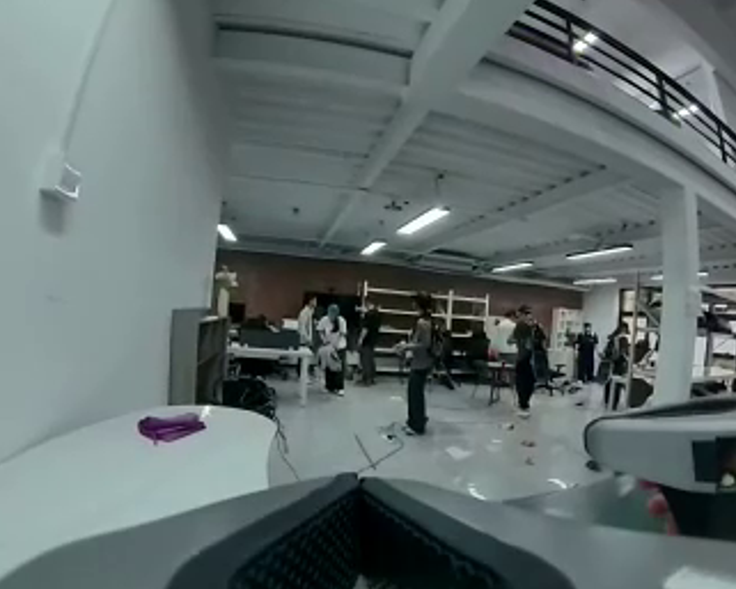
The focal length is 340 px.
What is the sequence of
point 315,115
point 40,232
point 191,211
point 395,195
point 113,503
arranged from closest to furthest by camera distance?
1. point 113,503
2. point 40,232
3. point 191,211
4. point 315,115
5. point 395,195

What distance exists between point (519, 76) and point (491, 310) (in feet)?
13.50

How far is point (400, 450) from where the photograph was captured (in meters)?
3.34

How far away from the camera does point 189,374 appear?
1.58m

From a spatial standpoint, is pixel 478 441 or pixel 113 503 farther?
pixel 478 441

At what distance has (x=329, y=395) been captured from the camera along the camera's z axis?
5.26 m

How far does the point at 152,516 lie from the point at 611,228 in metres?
5.69

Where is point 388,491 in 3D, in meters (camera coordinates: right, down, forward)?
(0.006, 0.058, 0.093)

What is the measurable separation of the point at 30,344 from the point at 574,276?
20.322 feet

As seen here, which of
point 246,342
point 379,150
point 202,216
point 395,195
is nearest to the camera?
point 202,216

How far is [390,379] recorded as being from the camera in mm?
5690

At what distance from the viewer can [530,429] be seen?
407.5 cm

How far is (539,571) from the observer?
0.05 meters

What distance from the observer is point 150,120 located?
1036 millimetres

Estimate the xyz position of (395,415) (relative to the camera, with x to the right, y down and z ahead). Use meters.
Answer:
(0.377, 1.632, 4.468)

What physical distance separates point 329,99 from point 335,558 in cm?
280.6

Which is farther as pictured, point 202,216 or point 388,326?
point 388,326

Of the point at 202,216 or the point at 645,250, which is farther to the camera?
the point at 645,250

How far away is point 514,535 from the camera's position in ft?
0.21

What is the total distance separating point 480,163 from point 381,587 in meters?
3.62

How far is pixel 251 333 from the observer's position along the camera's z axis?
465.9 cm

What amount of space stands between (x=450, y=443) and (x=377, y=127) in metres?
3.28

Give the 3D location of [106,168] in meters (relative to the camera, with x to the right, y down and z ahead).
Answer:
(-0.731, -0.365, 0.801)
